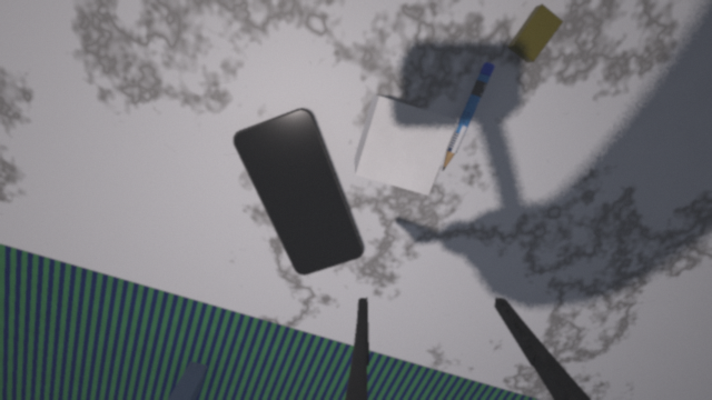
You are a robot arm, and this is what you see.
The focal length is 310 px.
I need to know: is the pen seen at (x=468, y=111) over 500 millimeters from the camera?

no

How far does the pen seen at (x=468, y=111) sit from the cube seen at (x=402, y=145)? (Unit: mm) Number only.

85

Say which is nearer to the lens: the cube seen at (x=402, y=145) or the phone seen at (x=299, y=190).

cube

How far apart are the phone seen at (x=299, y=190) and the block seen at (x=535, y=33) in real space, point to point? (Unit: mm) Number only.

238

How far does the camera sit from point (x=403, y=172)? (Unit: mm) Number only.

234

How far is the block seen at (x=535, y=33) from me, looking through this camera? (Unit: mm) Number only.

247

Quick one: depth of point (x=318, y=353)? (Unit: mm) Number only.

1533

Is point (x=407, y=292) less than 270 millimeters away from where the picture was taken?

no

